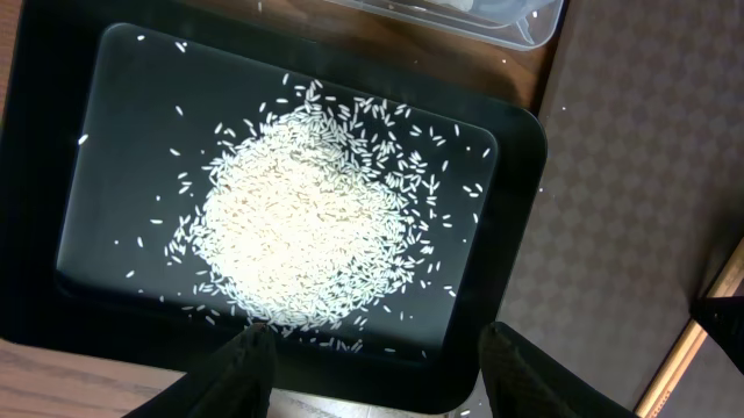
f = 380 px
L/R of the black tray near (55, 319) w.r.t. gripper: Left.
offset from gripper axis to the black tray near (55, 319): 18 centimetres to the left / 8 centimetres down.
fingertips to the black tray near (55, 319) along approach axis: 9 centimetres.
